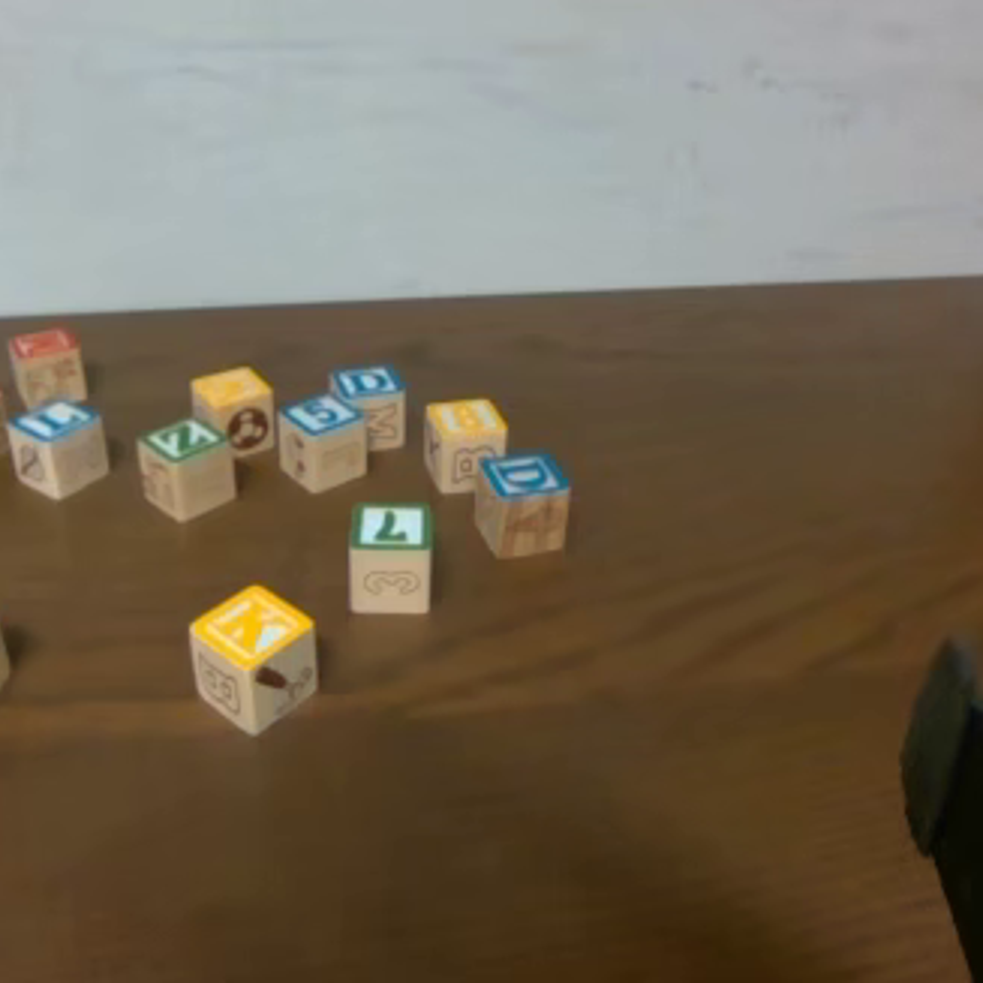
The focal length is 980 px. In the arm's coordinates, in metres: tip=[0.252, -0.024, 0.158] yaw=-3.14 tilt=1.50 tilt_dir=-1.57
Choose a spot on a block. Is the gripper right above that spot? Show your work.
Block: at (254, 635)
Spot straight below the gripper: below the image
Gap right in the image ≈ -0.051 m
Gap up in the image ≈ 0.179 m
Image right, in the arm's axes = (cos(yaw), sin(yaw)) = (cos(-3.14), sin(-3.14)) = (-1.000, -0.002)
Image up, in the arm's axes = (-sin(yaw), cos(yaw)) = (0.002, -1.000)
Move = gap right * image right + gap up * image up = -0.051 * (-1.000, -0.002) + 0.179 * (0.002, -1.000) = (0.051, -0.179) m
Target = tip + move = (0.252, -0.024) + (0.051, -0.179) = (0.303, -0.203) m
Distance to move = sqrt(0.051^2 + (-0.179)^2) = 0.186 m
Lined up (within 0.02 m)? 0.186 >= 0.02, so no
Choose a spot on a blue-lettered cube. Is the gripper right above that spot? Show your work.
Blue-lettered cube: at (521, 512)
Spot straight below the gripper: below the image
Gap right in the image ≈ 0.043 m
Gap up in the image ≈ 0.261 m
Image right, in the arm's axes = (cos(yaw), sin(yaw)) = (cos(-3.14), sin(-3.14)) = (-1.000, -0.002)
Image up, in the arm's axes = (-sin(yaw), cos(yaw)) = (0.002, -1.000)
Move = gap right * image right + gap up * image up = 0.043 * (-1.000, -0.002) + 0.261 * (0.002, -1.000) = (-0.042, -0.261) m
Target = tip + move = (0.252, -0.024) + (-0.042, -0.261) = (0.210, -0.285) m
Distance to move = sqrt((-0.042)^2 + (-0.261)^2) = 0.264 m
Lined up (within 0.02 m)? 0.264 >= 0.02, so no
